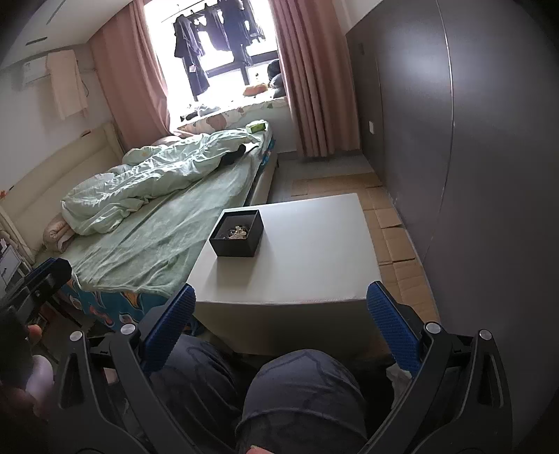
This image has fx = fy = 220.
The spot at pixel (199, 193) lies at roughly 35 inches from the camera.
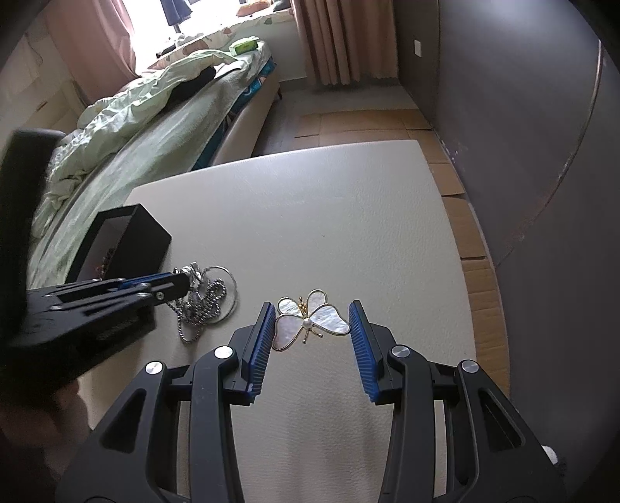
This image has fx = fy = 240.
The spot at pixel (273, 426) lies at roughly 5 inches from the camera.
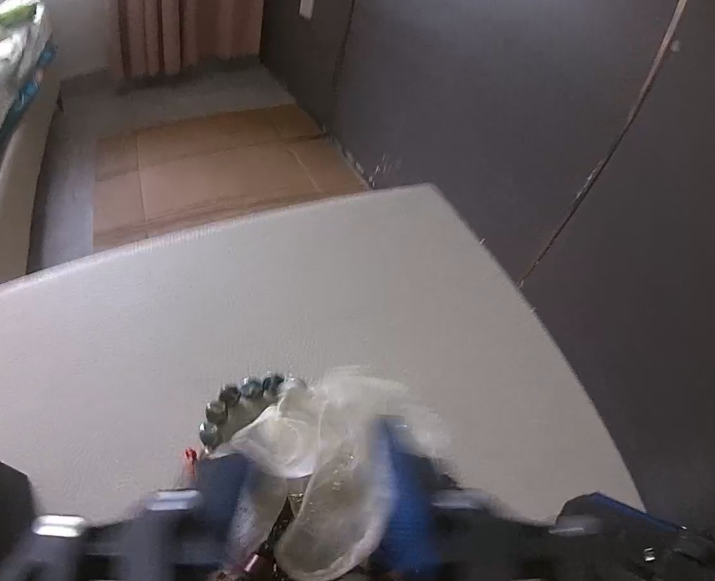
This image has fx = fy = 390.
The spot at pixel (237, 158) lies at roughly 39 inches from the camera.
